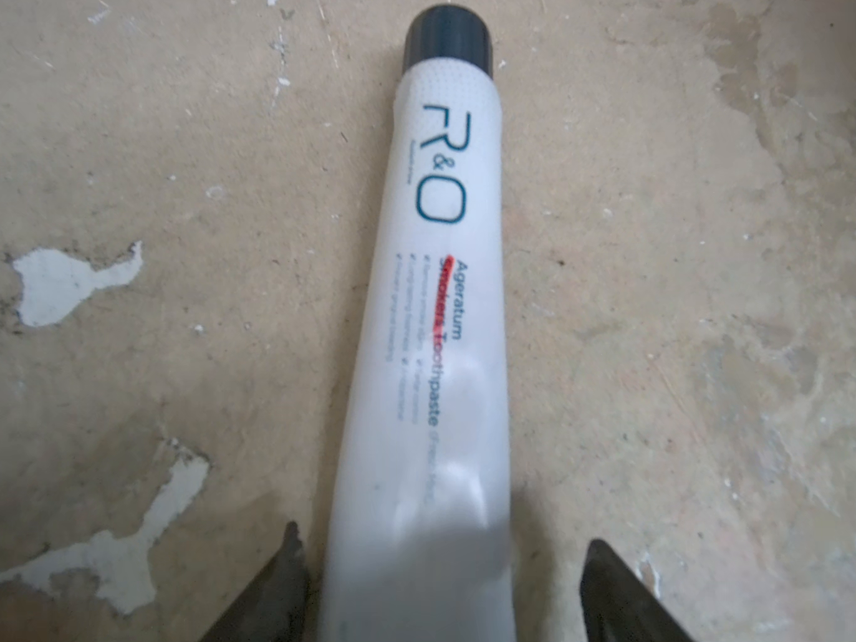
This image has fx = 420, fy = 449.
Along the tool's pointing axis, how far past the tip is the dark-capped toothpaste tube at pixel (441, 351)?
21 millimetres.

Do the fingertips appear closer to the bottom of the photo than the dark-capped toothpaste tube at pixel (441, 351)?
Yes.

